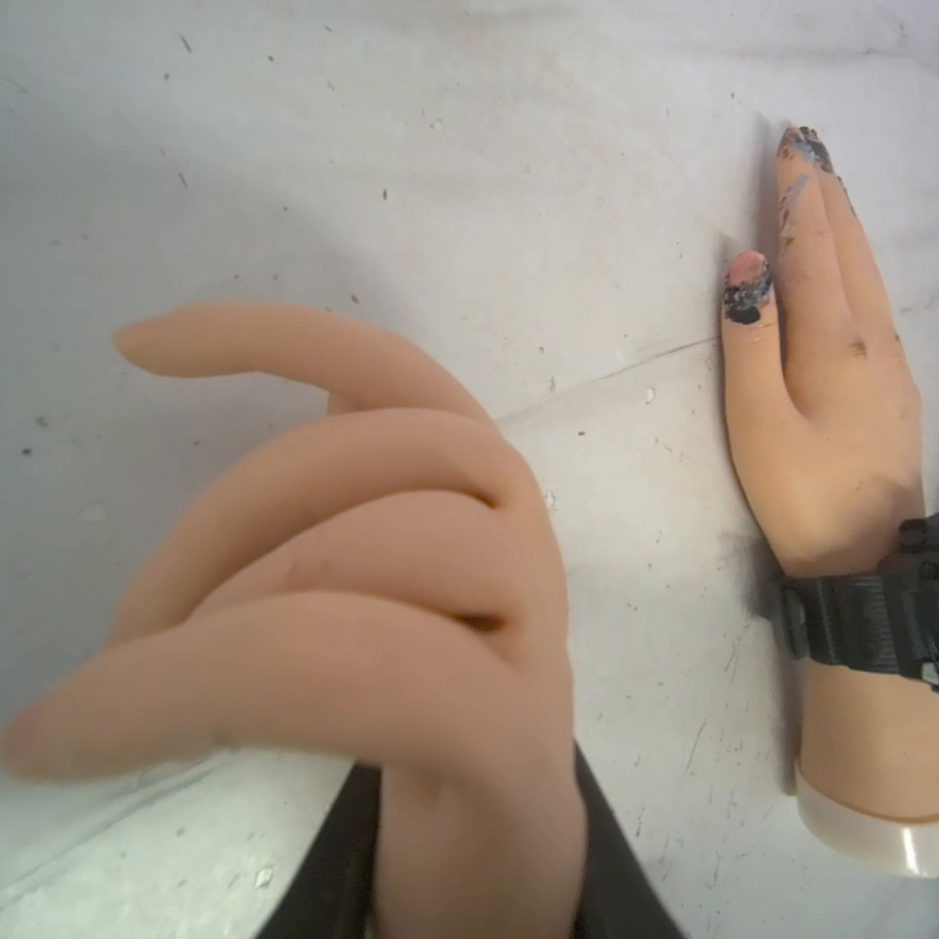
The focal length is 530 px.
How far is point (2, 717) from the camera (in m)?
0.10
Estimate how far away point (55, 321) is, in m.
0.10
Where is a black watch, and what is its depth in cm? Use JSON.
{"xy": [934, 620], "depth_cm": 15.7}
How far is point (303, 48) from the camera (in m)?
0.13
